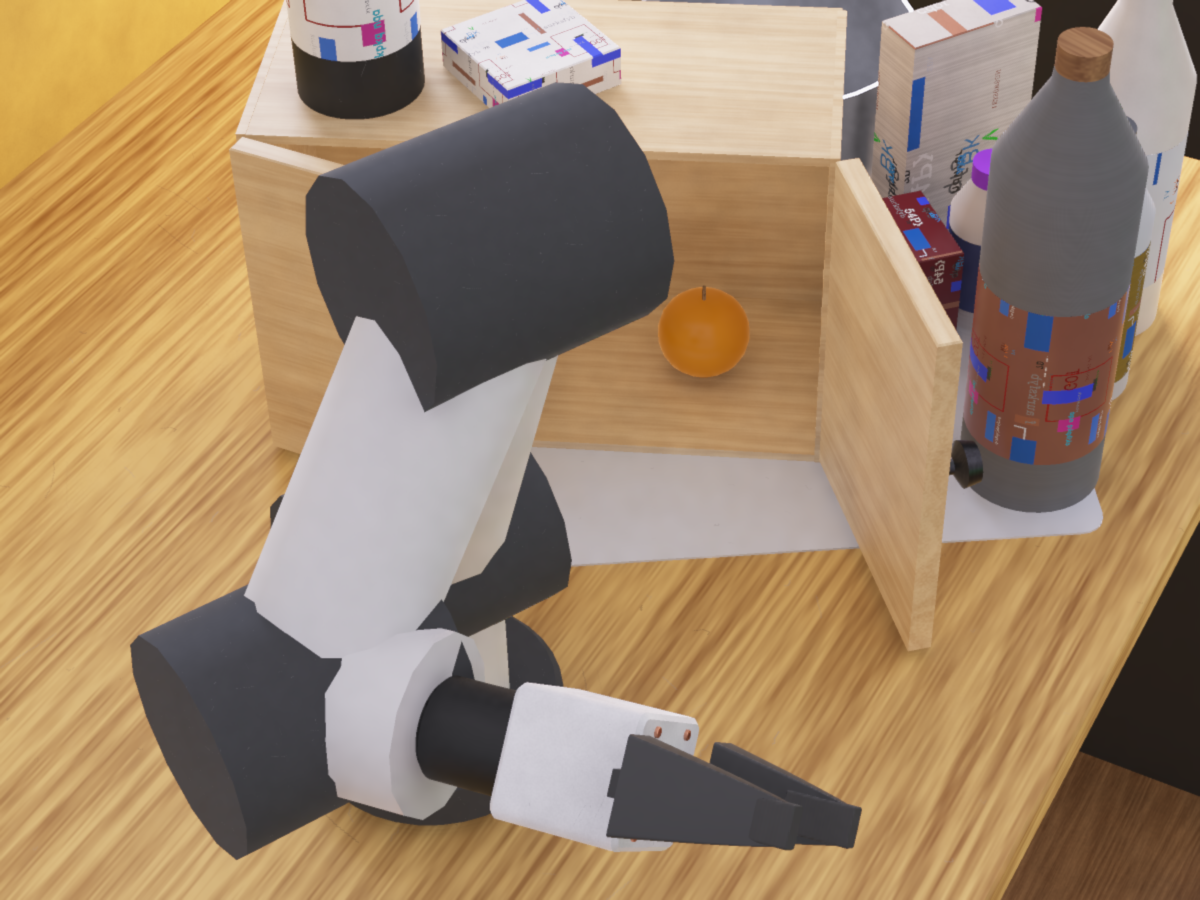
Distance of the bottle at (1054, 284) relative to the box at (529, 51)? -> Roughly 0.33 m in a straight line.
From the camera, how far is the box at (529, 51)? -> It's 1.41 m away.
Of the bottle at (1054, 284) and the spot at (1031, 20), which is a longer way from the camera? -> The spot at (1031, 20), it's more distant.
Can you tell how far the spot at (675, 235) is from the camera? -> It's roughly 1.61 m from the lens.
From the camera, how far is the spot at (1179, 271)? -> Roughly 1.66 m from the viewpoint.
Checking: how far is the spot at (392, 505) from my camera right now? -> 1.03 m or so.
